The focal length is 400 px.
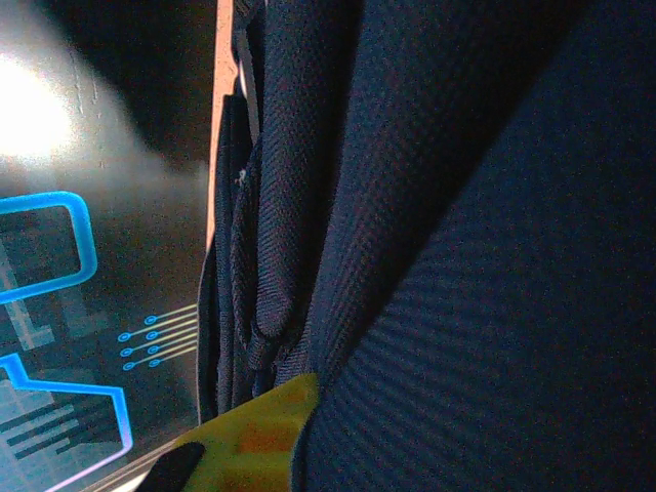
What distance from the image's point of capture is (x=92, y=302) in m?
0.514

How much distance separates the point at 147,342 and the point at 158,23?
45.4 centimetres

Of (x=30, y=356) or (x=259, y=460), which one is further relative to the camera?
(x=30, y=356)

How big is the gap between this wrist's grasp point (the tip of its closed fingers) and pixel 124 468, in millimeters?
915

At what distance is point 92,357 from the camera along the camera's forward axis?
569 millimetres

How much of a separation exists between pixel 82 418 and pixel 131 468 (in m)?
0.241

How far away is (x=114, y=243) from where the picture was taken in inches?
18.93

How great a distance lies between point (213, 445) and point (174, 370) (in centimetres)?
72.0

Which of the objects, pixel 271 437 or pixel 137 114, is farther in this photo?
pixel 137 114

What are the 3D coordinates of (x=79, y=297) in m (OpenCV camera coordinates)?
(-0.312, 0.059, 0.496)

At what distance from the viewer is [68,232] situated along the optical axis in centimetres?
43.6

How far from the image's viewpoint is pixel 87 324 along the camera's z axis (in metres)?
0.529

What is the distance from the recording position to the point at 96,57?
1.168 feet

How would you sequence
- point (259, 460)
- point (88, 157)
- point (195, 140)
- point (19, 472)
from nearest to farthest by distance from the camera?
1. point (259, 460)
2. point (88, 157)
3. point (195, 140)
4. point (19, 472)

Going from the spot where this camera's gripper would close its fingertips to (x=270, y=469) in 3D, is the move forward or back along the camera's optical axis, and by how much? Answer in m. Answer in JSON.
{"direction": "back", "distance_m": 0.035}

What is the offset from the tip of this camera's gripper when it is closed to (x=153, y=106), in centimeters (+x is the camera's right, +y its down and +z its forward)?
(-18.3, -18.3, 31.8)

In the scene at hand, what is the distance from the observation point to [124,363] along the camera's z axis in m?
0.620

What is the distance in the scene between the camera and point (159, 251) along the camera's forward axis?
531mm

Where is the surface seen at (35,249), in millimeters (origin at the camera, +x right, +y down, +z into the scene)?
(-315, -1, 425)

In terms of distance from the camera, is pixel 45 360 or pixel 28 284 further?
pixel 45 360

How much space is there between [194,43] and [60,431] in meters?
0.609

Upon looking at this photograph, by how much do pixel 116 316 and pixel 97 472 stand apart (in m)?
0.413

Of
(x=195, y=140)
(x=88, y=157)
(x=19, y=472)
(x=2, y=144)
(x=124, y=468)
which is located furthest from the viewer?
(x=124, y=468)

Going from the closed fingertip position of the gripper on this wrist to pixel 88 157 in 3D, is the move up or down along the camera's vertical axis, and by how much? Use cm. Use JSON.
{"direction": "up", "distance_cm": 12.9}

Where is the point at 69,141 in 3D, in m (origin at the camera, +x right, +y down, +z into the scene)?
(-0.251, -0.104, 0.383)

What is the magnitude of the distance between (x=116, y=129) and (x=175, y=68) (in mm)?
87

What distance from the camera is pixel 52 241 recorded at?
0.432m
